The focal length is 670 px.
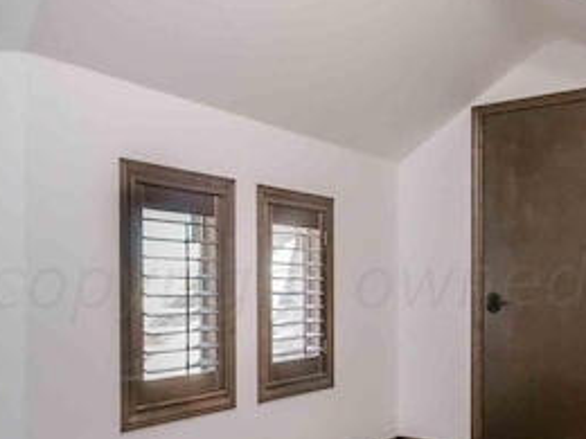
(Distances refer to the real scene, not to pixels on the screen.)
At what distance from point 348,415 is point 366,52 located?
1.90 m

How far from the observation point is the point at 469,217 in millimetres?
3905

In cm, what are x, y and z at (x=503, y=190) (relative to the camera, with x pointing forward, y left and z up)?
(380, -117, 15)

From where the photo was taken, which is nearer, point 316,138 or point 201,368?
point 201,368

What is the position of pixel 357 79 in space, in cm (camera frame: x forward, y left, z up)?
(321, -30, 64)

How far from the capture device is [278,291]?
322 cm

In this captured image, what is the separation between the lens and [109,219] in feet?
7.84

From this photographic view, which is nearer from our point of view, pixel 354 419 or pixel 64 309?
pixel 64 309

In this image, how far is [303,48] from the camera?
2.82 metres

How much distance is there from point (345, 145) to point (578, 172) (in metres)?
1.22

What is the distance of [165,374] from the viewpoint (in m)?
2.56

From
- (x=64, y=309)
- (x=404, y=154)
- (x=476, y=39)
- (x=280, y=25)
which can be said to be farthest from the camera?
(x=404, y=154)

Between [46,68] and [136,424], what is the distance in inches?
50.0

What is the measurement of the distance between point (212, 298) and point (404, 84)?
4.85 feet

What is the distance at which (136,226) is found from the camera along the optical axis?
8.09 ft

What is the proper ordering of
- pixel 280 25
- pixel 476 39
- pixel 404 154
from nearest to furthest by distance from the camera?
pixel 280 25 < pixel 476 39 < pixel 404 154

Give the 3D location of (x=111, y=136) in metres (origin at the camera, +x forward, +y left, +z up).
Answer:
(2.43, 0.64, 0.29)

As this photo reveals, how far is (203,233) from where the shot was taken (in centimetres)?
280

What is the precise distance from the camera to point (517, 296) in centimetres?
370

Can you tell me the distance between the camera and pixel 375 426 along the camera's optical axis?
3853 mm

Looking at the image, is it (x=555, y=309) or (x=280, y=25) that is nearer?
(x=280, y=25)

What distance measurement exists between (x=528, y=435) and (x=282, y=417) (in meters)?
1.42

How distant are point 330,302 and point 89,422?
1.57m
